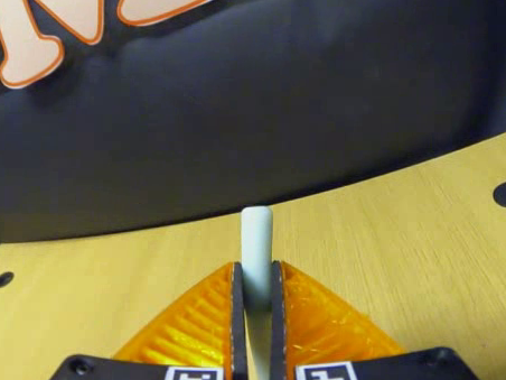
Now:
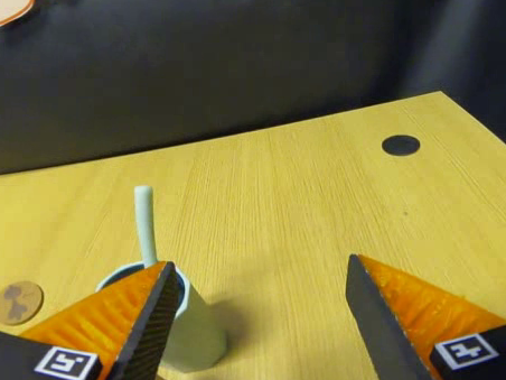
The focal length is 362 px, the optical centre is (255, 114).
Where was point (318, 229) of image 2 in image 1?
[443, 307]
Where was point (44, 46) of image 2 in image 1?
[83, 106]
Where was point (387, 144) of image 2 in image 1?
[498, 194]
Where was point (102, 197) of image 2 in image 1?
[173, 270]
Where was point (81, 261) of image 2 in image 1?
hidden
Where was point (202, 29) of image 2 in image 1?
[275, 76]
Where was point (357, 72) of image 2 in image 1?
[449, 110]
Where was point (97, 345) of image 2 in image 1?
on the gripper
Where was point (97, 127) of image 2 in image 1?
[157, 192]
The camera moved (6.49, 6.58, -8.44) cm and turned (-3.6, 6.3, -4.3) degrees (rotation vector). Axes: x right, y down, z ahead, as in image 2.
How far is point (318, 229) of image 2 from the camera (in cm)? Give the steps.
Match in image 1: (443, 307)
Lens distortion: too large to triangulate
Estimated depth ≈ 37.3 cm
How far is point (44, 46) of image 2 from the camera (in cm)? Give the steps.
Match in image 1: (83, 106)
Lens distortion: too large to triangulate
Estimated depth ≈ 53.4 cm
